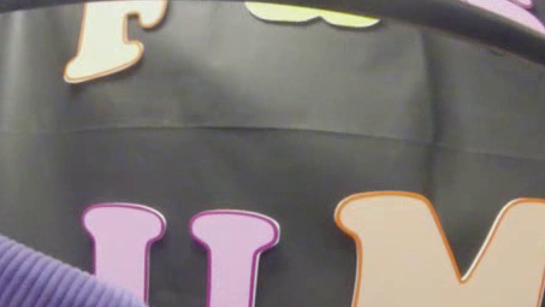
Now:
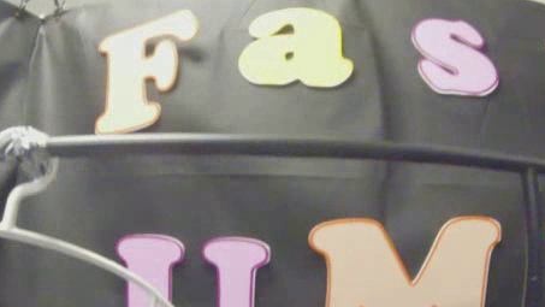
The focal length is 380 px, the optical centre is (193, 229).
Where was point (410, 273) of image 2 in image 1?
[461, 267]
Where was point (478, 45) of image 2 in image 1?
[526, 5]
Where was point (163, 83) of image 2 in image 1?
[148, 19]
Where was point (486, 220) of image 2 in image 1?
out of view
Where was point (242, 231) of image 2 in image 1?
[245, 203]
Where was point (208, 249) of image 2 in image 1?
[198, 225]
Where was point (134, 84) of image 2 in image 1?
[113, 22]
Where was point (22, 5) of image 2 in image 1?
out of view
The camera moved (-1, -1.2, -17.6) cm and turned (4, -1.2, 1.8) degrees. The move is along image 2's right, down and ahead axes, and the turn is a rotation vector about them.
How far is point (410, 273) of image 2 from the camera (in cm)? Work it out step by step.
Match in image 1: (461, 267)
Lens distortion: too large to triangulate
Estimated depth ≈ 57.7 cm
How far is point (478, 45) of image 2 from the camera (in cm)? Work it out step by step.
Match in image 1: (526, 5)
Lens distortion: too large to triangulate
Estimated depth ≈ 56.3 cm
